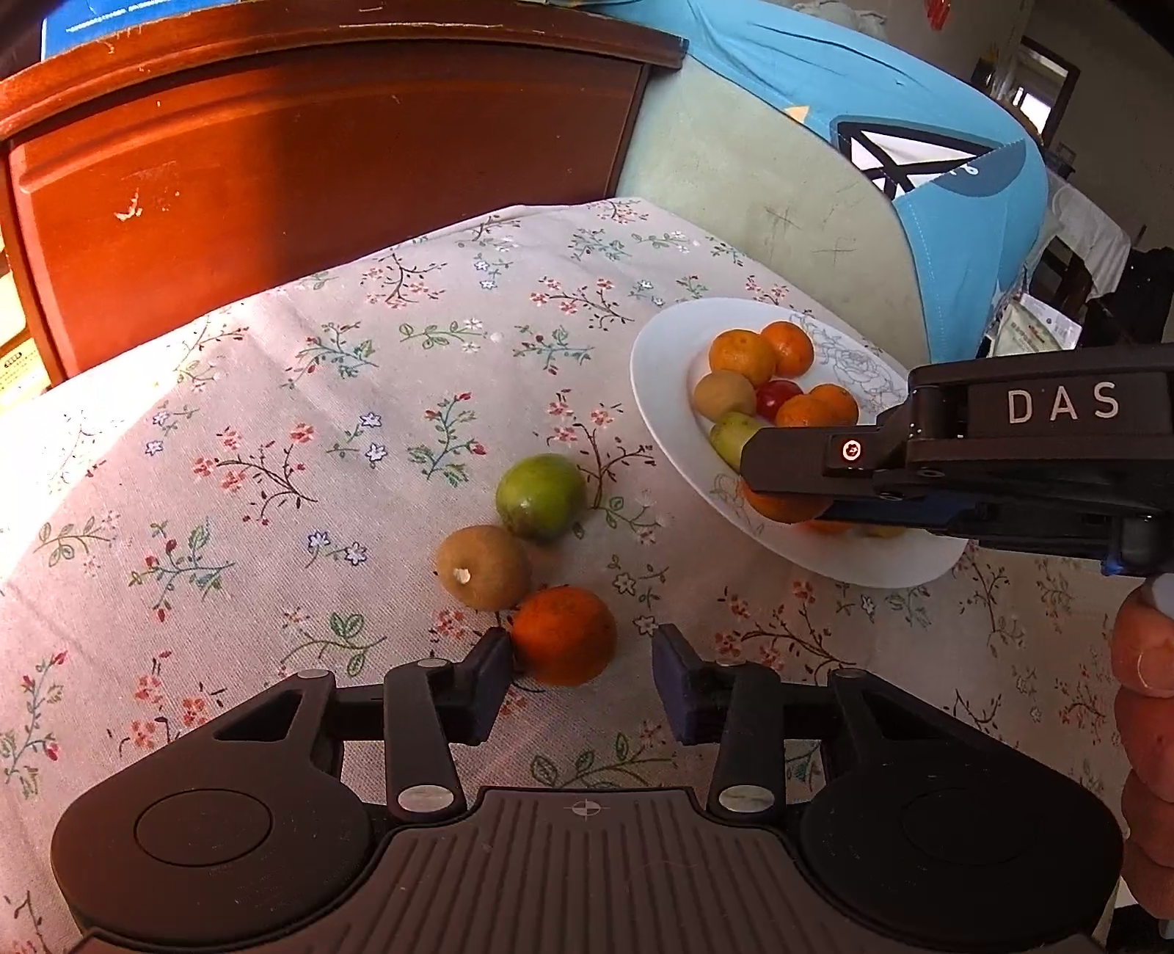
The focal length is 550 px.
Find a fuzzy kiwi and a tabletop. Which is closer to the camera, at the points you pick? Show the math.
Fuzzy kiwi: pixel (483, 567), depth ≈ 16.1 cm
Tabletop: pixel (309, 456), depth ≈ 19.5 cm
Depths: 16.1 < 19.5
Answer: fuzzy kiwi
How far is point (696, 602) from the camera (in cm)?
19.7
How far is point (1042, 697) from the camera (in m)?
0.200
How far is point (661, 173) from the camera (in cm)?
39.8
